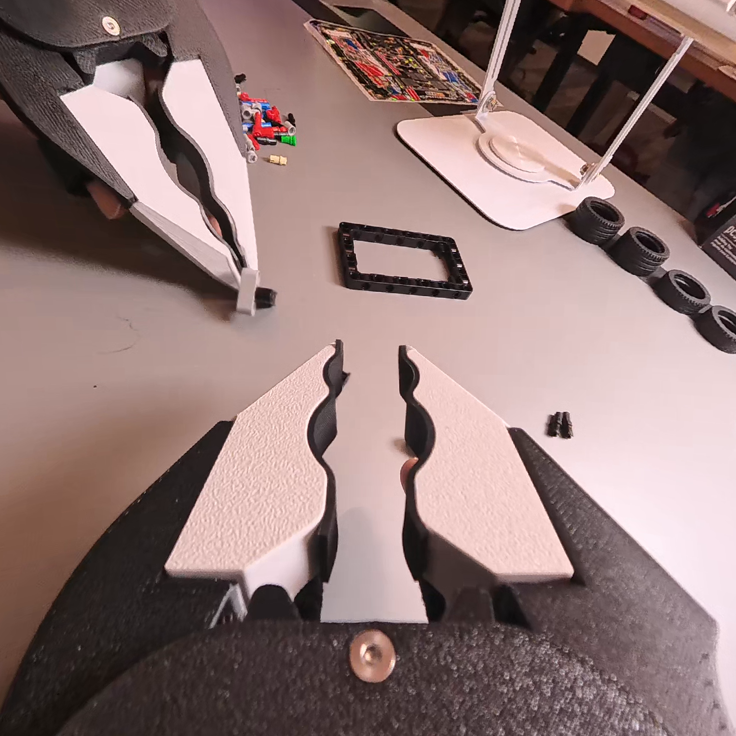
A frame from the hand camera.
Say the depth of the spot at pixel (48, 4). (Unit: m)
approx. 0.145 m
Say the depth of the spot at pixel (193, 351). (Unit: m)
approx. 0.194 m
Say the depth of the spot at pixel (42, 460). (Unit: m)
approx. 0.150 m
